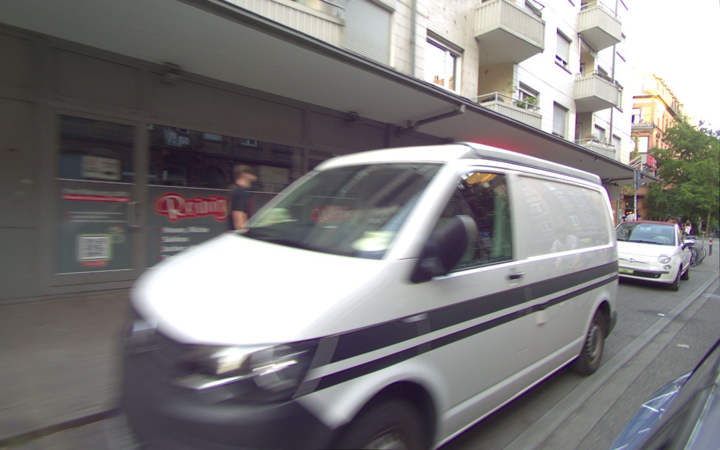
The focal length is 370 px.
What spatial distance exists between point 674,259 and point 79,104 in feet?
37.6

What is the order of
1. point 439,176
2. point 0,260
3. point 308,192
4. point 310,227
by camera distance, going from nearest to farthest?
point 439,176, point 310,227, point 308,192, point 0,260

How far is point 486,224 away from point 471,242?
0.70 ft

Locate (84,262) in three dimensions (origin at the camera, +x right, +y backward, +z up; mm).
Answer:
(-3807, -5233, -568)

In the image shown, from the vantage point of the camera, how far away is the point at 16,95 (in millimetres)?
4695

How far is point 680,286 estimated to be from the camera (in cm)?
832

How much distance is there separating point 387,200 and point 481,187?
0.71m

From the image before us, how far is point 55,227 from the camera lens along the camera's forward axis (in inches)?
197

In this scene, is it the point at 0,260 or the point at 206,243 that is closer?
the point at 206,243

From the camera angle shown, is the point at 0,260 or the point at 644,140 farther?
the point at 644,140

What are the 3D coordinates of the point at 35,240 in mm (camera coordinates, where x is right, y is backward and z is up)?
(-4205, -4890, -248)

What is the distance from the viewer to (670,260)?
8132 millimetres

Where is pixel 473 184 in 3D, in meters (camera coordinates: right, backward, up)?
(0.77, -2.42, 0.23)

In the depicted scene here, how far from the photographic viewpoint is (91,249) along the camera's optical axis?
5.30m

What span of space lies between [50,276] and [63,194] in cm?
107

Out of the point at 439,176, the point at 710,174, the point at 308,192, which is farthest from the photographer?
the point at 710,174

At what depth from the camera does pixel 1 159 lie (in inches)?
183

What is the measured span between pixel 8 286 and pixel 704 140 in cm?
5394

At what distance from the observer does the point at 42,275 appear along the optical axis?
4929mm

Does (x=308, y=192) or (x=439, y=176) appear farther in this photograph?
(x=308, y=192)

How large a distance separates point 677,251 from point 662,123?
48347 millimetres

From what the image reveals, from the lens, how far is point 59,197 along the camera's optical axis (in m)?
5.03

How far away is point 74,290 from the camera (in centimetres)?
508
